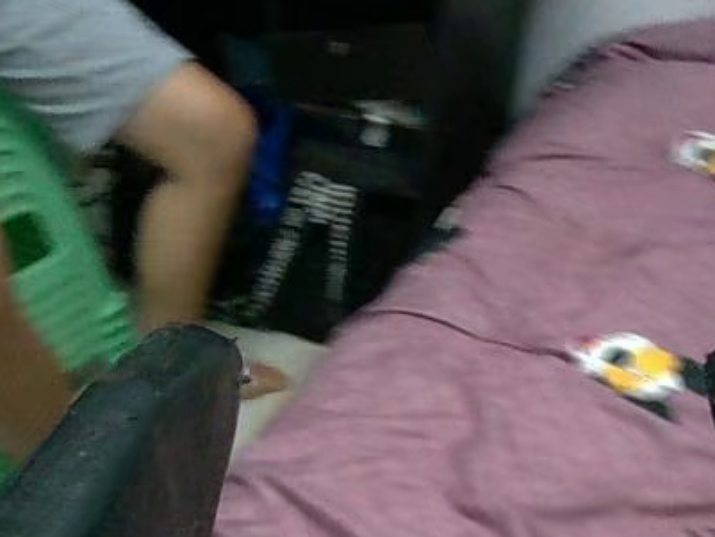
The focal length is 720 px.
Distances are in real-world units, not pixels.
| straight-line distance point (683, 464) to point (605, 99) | 66.4 cm |
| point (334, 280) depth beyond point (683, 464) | 66.1 cm |
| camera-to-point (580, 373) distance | 62.5 cm |
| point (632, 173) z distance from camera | 93.7 cm |
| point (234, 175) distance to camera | 100.4 cm |
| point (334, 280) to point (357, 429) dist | 62.9 cm |
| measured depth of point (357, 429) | 57.7 cm |
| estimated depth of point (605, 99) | 105.2 cm |
